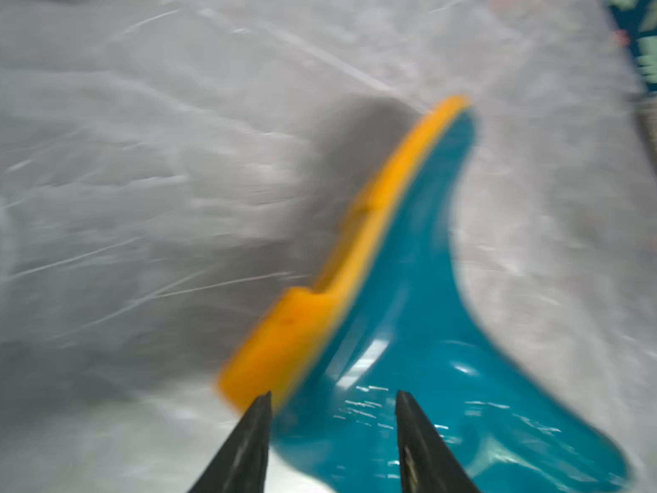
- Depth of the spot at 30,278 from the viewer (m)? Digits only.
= 0.168
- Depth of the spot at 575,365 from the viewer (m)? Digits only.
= 0.251
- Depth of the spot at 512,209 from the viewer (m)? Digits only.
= 0.278
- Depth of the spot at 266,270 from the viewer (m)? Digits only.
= 0.202
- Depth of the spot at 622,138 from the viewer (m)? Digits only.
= 0.365
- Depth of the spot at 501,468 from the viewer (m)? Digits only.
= 0.208
